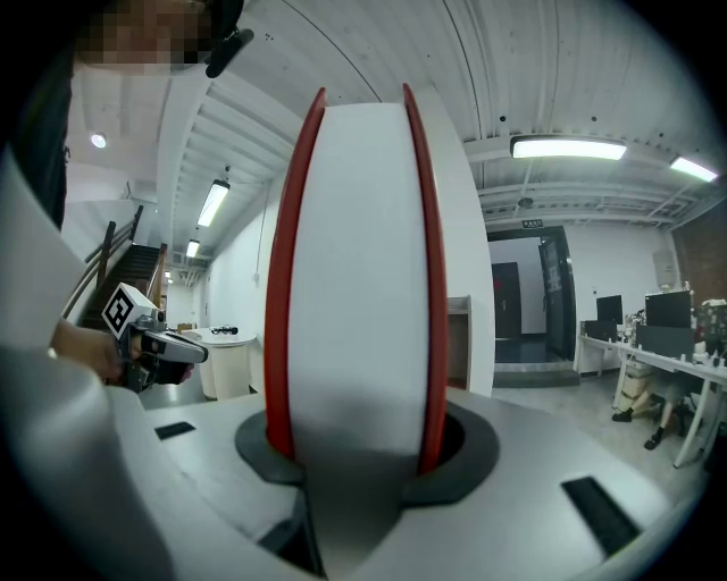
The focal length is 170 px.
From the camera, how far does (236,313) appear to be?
6.647ft

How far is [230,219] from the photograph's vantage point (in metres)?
2.561

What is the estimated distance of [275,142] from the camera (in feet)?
4.344

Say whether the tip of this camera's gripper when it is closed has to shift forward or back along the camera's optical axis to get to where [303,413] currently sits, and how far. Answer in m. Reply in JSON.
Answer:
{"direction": "back", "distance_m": 0.056}

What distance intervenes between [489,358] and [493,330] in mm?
108

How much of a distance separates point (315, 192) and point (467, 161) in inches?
39.41

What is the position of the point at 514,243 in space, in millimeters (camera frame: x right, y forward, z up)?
(2826, 2599, 921)

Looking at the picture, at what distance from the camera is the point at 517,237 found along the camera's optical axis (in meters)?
2.551

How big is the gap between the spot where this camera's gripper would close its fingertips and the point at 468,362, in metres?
0.562

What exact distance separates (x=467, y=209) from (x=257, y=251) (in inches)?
80.46

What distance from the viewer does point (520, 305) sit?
2.471 m

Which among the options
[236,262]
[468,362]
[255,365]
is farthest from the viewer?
[236,262]

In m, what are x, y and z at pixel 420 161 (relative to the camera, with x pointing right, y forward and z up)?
(0.023, 0.060, 0.054)

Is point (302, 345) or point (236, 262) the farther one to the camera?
point (236, 262)

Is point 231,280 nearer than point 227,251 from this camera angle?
Yes

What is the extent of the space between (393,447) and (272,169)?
2.517 metres

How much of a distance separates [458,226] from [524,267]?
309.7cm

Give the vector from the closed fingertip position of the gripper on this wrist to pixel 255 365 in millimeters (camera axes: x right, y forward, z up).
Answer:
(-1203, 1505, -764)

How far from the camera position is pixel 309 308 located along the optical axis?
2.10 inches

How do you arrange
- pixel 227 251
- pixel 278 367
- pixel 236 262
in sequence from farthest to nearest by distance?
pixel 227 251 → pixel 236 262 → pixel 278 367

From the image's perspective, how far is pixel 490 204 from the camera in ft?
7.089

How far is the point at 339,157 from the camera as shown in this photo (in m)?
0.060

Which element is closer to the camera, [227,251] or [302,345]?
[302,345]

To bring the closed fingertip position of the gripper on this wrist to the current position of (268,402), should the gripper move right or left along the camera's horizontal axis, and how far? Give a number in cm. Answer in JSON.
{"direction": "left", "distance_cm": 2.6}

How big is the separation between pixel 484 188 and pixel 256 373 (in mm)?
3644

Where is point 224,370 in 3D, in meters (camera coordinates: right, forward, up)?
(-1.119, 1.067, -0.627)

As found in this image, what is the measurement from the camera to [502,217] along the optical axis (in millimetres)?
2333
